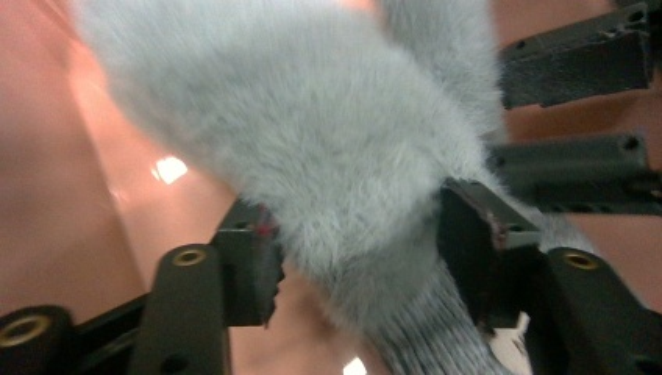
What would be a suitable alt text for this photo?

Close-up of a fluffy grey item between the black jaws of a robot gripper, above a shiny brownish-pink surface.

Depth estimate for the spot at pixel (x=320, y=200), please. I need it in cm.

8.3 centimeters

Say the depth of the point seen at (x=313, y=141). I need it in cm.

8.4 centimeters

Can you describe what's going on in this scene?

Black mechanical fingers are positioned on either side of a soft, light grey item that has both a fuzzy part and a ribbed knit part. Behind it is a glossy brownish-pink surface with bright reflections, and more black mechanical parts are visible at the right.

What is the true 3D distance from the spot at pixel (x=242, y=116) to the point seen at (x=313, y=141)? I need it in cm.

1.8 centimeters

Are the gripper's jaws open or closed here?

They aren't fully closed, as the fluffy item fills the gap between them.

please estimate depth for the spot at pixel (x=328, y=289)
I need it in cm.

8.4 centimeters

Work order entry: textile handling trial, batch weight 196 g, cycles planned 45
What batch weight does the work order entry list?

The batch weight listed is 196 g.

